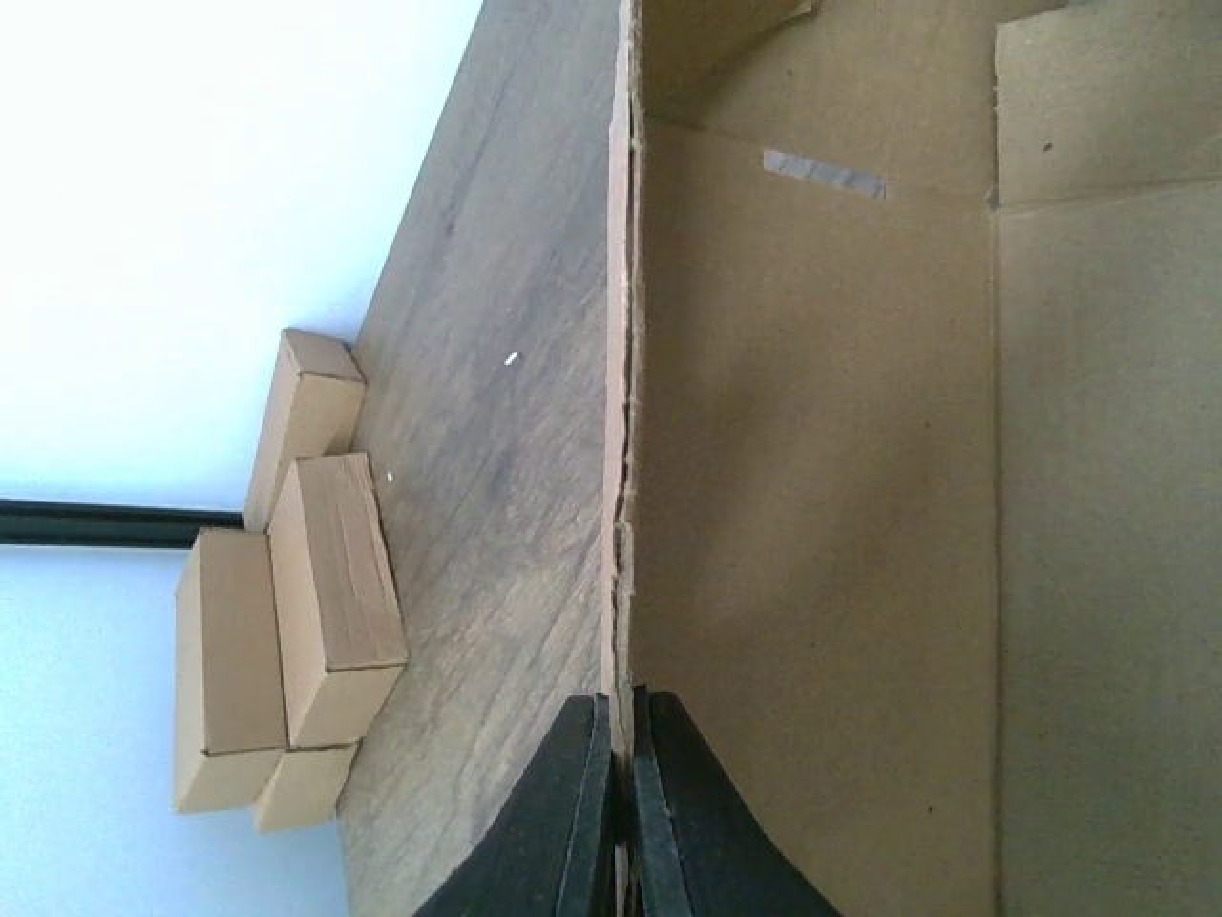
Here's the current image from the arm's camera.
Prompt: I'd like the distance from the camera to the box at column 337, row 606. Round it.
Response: I'd estimate 48cm.

